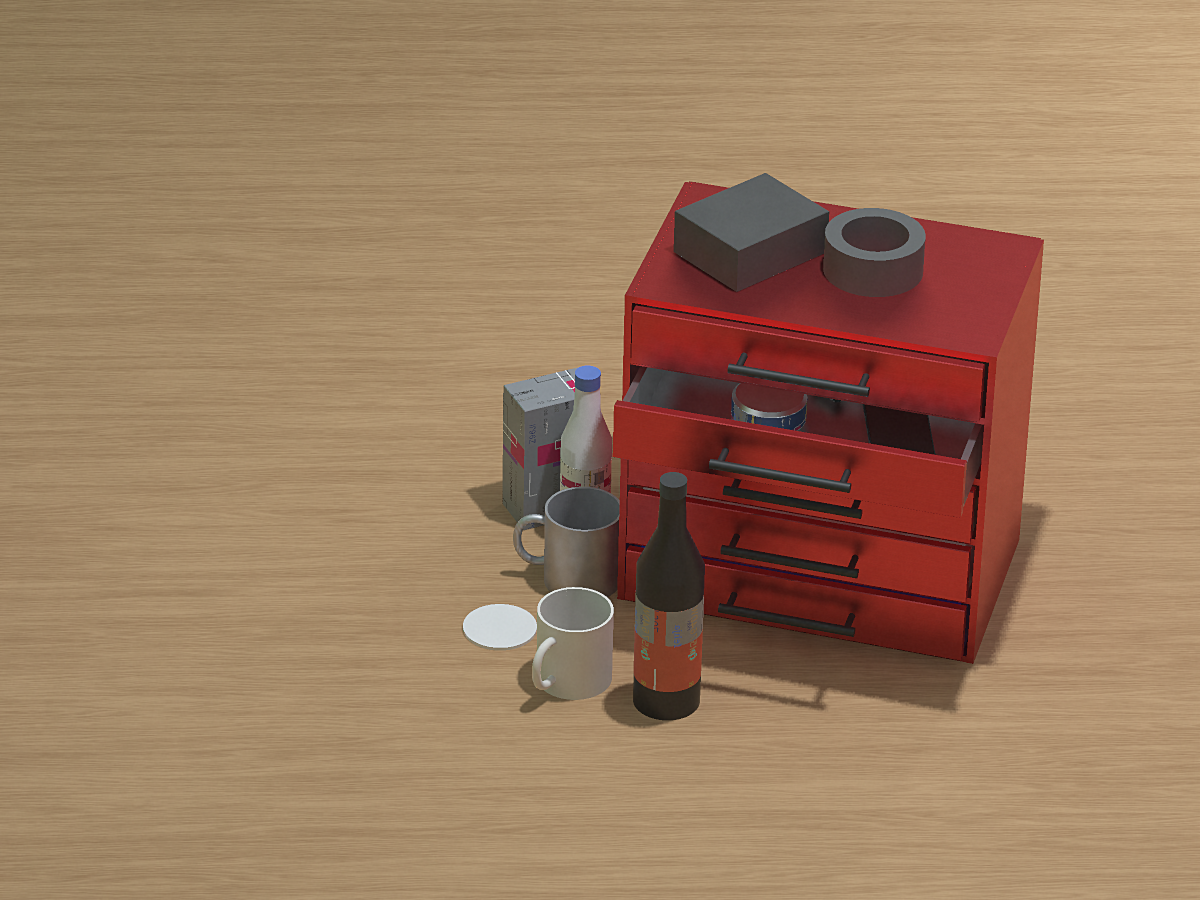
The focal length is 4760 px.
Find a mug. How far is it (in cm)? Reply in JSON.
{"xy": [574, 643], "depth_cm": 532.1}
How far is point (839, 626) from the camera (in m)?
5.41
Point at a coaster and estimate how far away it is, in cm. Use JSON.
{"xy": [499, 627], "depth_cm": 547.0}
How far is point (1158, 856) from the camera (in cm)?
515.2
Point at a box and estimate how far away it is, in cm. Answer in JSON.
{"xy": [750, 231], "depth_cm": 530.5}
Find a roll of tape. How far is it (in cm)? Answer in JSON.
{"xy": [874, 252], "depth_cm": 528.7}
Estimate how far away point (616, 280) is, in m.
6.10
